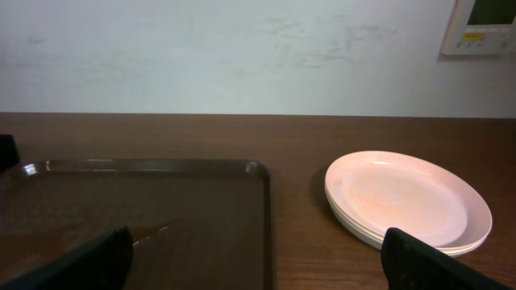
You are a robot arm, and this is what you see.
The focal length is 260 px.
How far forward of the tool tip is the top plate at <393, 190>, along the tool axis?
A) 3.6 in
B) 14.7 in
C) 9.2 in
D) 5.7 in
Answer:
C)
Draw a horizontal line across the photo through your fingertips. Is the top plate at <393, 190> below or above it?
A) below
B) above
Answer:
B)
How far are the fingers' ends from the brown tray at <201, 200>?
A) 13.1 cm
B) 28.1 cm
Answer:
B)
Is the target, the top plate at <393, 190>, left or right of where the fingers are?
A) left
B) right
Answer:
B)
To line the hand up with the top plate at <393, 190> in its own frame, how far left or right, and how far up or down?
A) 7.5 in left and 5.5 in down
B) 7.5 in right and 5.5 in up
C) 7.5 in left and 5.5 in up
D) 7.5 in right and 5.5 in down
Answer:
D)
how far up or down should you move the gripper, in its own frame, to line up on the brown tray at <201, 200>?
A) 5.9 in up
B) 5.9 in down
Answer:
B)
